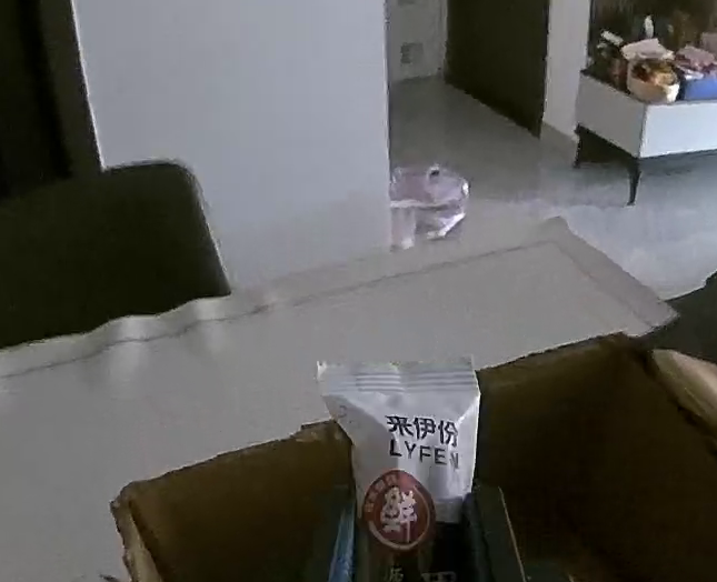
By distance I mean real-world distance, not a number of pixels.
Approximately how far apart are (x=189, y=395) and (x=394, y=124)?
8.842 ft

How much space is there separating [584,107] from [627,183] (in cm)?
33.8

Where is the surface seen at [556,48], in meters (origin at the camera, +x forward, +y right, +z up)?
(2.561, 0.781, 0.992)

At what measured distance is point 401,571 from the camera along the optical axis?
0.106 m

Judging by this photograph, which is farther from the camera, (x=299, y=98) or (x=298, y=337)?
(x=299, y=98)

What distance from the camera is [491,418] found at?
286mm

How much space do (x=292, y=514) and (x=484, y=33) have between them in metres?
3.164

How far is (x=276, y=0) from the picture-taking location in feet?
4.003

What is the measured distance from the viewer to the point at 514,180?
251.5cm

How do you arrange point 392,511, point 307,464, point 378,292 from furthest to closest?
1. point 378,292
2. point 307,464
3. point 392,511

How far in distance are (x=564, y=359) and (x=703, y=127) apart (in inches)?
91.28

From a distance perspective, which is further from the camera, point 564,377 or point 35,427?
point 35,427

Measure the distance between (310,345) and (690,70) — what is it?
216.4 centimetres

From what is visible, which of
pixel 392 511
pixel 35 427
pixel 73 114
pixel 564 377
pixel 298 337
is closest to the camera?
pixel 392 511

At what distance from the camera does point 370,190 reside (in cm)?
152.2

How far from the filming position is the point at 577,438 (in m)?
0.320

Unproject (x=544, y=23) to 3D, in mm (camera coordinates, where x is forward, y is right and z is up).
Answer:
(2604, 747, 1116)

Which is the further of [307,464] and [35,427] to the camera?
[35,427]

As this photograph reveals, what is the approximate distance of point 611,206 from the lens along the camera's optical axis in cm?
229.7

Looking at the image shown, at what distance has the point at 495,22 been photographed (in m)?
2.963

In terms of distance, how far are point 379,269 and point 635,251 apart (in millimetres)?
1648

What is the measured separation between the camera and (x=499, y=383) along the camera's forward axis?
11.02 inches

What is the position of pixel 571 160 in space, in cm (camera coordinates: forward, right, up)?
(265.1, 85.8, 53.9)
